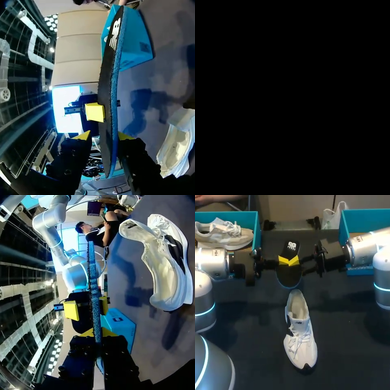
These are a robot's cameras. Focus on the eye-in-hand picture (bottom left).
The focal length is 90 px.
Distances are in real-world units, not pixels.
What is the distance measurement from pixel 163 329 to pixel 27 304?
18.607 feet

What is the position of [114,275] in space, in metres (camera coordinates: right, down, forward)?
(0.154, -0.152, 0.751)

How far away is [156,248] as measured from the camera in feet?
0.53

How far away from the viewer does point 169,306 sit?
4.83 inches

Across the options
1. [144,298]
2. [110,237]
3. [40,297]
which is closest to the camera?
[144,298]

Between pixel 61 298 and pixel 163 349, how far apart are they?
2.59 meters

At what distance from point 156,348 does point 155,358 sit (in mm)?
48

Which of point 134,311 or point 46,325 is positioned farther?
point 46,325

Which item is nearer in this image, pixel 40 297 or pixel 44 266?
pixel 40 297

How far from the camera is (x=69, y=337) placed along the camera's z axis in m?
2.23

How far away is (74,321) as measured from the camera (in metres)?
0.20

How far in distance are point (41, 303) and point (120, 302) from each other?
240.75 inches

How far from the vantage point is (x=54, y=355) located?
4.09 metres

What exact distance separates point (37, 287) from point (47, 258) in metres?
2.40

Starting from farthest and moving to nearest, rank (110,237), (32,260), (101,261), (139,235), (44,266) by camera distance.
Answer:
(44,266), (32,260), (101,261), (110,237), (139,235)

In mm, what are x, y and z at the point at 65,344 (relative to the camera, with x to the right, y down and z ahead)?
(-930, 1486, 2032)

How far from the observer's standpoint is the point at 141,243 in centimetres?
30.6

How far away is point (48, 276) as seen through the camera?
602.2cm

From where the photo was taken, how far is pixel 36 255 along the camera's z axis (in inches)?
167.23

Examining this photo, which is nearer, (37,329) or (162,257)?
(162,257)

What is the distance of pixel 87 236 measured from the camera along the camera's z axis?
120.4cm

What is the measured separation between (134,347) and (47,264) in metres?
6.97

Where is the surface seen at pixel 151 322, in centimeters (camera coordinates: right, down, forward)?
(21.8, 12.0, 28.4)
